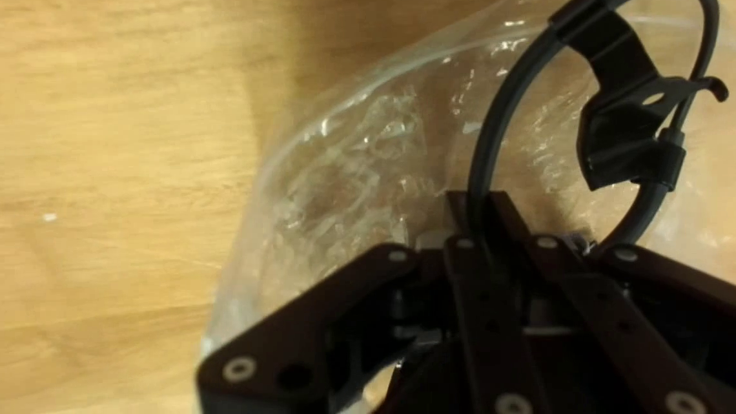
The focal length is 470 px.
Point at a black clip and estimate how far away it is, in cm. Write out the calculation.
Location: (625, 154)
Edge pixels: (550, 23), (682, 162)
Span in pixels = sqrt((682 - 550)**2 + (162 - 23)**2) = 192 px
Real span ~ 6.3 cm
Distance from the camera = focal length * real span / span in pixels = 470 * 6.3 / 192 = 15.4 cm
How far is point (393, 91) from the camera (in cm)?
19.9
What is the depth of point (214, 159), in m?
0.212
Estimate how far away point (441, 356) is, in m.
0.089
